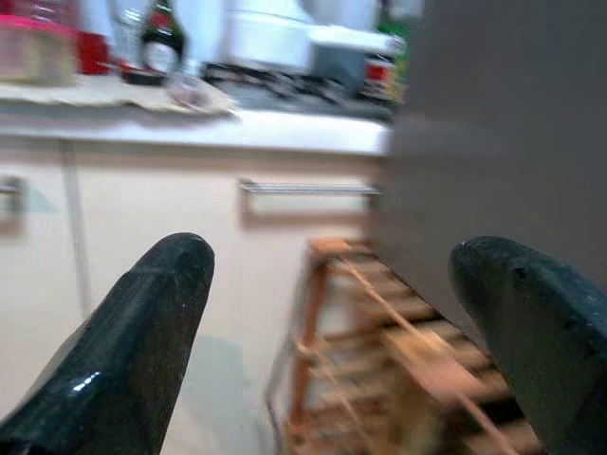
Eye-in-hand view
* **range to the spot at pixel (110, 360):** 2.2 inches
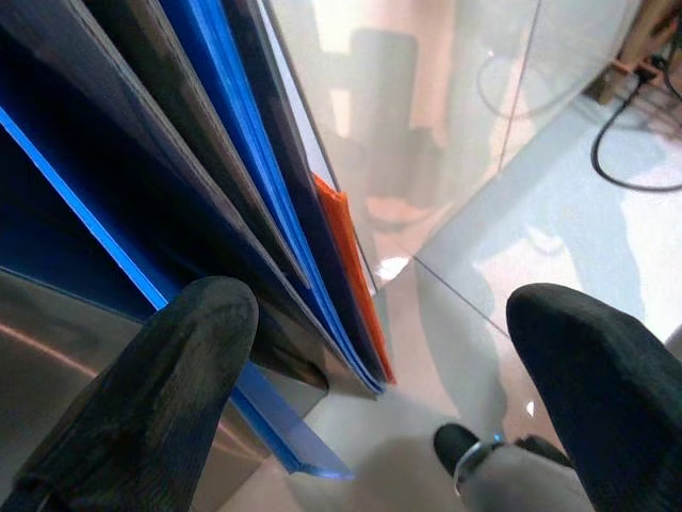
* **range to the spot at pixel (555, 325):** 3.3 inches
